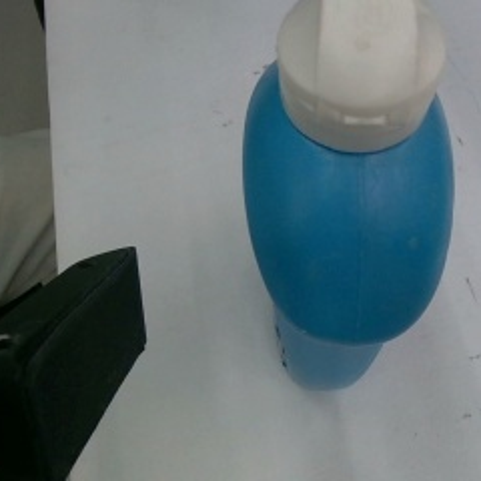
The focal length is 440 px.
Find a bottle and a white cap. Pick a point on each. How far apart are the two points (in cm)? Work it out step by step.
Bottle: at (349, 169), depth: about 9.0 cm
White cap: at (361, 47), depth: about 7.4 cm
Difference in the image plane: about 1.8 cm
Depth difference = 9.0 - 7.4 = 1.6 cm
Distance = sqrt(difference in the image plane^2 + depth difference^2) = sqrt(1.8^2 + 1.6^2) = 2.4 cm
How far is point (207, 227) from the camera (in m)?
0.278
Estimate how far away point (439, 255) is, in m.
0.103
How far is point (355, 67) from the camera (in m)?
0.074
